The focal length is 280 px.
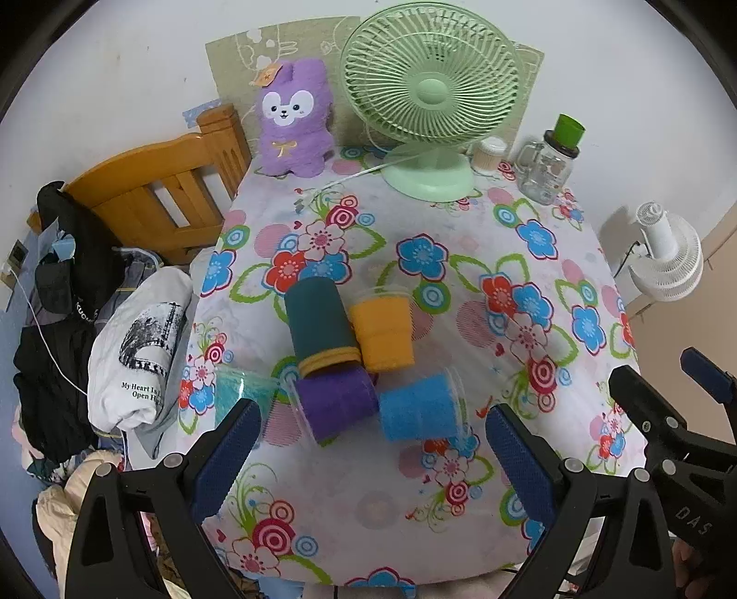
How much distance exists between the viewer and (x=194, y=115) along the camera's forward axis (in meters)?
0.38

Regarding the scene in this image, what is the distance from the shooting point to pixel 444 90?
0.23 metres

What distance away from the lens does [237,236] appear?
408 mm

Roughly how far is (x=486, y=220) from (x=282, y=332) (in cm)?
36.7

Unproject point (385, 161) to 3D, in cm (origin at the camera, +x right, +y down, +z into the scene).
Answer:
(2.7, -29.8, 46.9)

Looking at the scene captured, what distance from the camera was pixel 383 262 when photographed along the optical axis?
0.39 meters

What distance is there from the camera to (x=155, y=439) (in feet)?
1.31

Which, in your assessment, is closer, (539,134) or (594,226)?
(539,134)

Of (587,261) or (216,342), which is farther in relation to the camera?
(587,261)

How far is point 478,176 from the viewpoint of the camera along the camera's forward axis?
18.93 inches

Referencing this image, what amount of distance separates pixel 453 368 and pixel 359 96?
359 millimetres

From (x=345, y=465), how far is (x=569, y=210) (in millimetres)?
624

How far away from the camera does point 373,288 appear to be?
37.2 cm

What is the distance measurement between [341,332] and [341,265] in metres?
0.13

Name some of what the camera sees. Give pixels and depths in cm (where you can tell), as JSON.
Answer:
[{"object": "teal cup", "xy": [239, 392]}, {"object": "white fan", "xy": [668, 254]}, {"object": "small container", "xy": [489, 155], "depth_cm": 43.9}, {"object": "dark green cup", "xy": [318, 323], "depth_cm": 29.3}, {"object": "orange cup", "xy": [383, 330], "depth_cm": 28.9}, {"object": "purple cup", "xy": [335, 406], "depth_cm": 25.3}]

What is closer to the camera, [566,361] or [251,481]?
[251,481]

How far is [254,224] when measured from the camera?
0.42 meters

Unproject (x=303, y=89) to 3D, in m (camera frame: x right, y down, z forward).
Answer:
(-0.109, -0.376, 0.336)
